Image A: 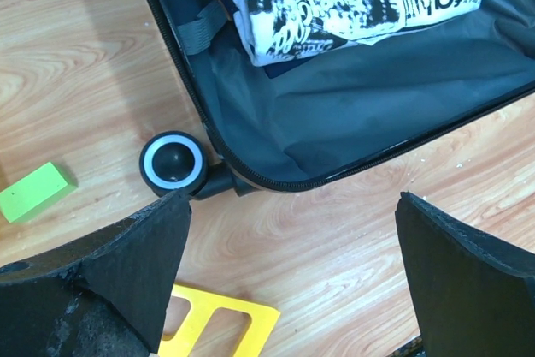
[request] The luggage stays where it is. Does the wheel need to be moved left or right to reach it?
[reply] right
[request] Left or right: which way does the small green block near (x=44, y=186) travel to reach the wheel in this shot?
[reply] right
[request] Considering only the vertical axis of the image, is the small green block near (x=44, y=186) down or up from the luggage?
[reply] down
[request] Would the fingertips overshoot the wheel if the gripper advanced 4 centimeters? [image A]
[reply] no
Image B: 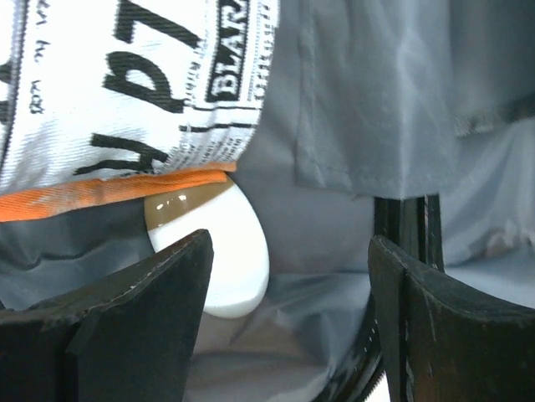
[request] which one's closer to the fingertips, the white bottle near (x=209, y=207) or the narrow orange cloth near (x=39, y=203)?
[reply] the white bottle
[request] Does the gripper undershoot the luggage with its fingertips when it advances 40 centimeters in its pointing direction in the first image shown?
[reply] no
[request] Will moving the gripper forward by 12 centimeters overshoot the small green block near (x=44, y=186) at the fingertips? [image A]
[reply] yes
